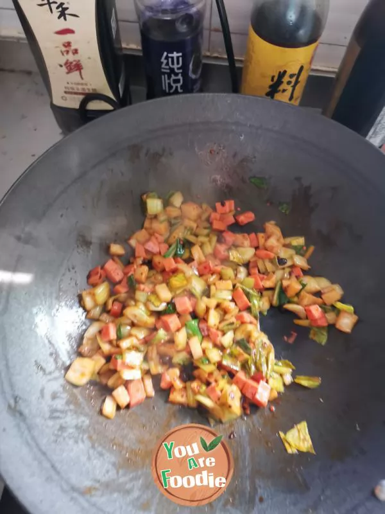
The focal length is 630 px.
breadth of the bottle label at (276, 69) (millimeters) = 62
width of the blue label with 纯悦 at (172, 65) in scene (millimeters) = 69
distance camera to the bottle label at (276, 69) (millimeters) = 603
